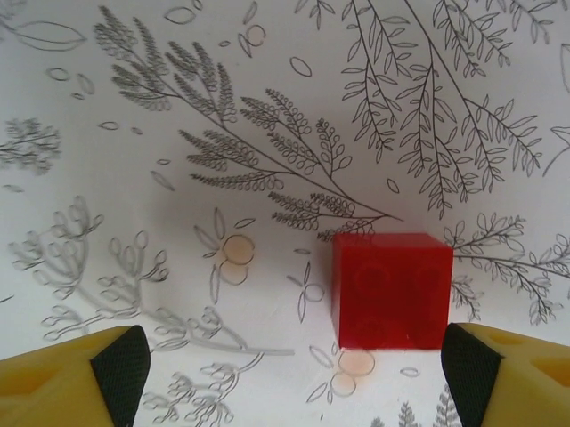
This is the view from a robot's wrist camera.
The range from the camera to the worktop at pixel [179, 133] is 4.3 inches.
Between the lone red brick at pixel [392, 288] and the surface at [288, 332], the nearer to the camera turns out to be the lone red brick at pixel [392, 288].
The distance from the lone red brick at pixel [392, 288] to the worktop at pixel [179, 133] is 3.1 inches.
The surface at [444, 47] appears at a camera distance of 4.1 inches.
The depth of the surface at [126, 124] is 4.3 inches.
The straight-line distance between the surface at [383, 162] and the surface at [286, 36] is 1.9 inches.
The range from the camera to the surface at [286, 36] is 4.1 inches.
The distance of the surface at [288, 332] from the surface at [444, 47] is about 4.1 inches.
